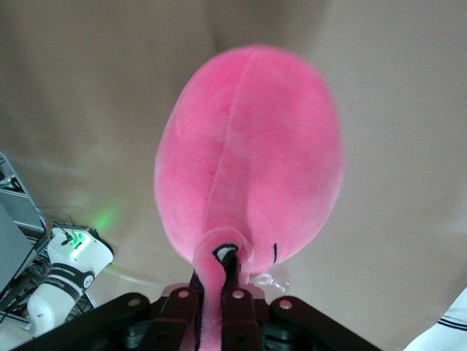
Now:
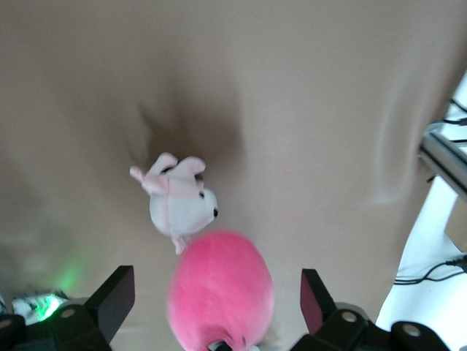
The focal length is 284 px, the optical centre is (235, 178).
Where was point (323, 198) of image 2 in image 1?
[389, 209]
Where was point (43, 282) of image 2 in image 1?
[81, 217]
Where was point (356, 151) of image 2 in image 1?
[449, 166]
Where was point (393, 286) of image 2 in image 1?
[435, 324]
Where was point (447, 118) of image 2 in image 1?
out of view
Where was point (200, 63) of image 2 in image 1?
[297, 23]
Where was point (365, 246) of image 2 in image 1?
[418, 273]
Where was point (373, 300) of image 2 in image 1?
[405, 332]
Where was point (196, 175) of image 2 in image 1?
hidden
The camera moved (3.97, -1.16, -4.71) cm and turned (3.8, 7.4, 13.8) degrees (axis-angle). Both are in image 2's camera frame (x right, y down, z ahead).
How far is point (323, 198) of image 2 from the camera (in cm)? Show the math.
Same point in image 1: (389, 209)
Lens distortion: small
Without the rotation = (389, 209) rotated by (-3.8, -7.4, -13.8) degrees = (350, 194)
Parallax in x = 350 - 323 = 27 px
Pixels from centre = 350 - 235 = 115 px
Depth = (focal length * move right - pixels from centre * move ahead) / parallax = (284 * 3.97 - 115 * (-4.71)) / 27 = (1127.48 - (-541.65)) / 27 = 1669.13 / 27 = 61.8 cm
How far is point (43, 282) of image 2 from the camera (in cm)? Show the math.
Same point in image 1: (81, 217)
Lens distortion: small
Without the rotation = (81, 217) rotated by (-3.8, -7.4, -13.8) degrees = (45, 284)
Parallax in x = 45 - 43 = 2 px, too small to triangulate
Depth: about 84.0 cm
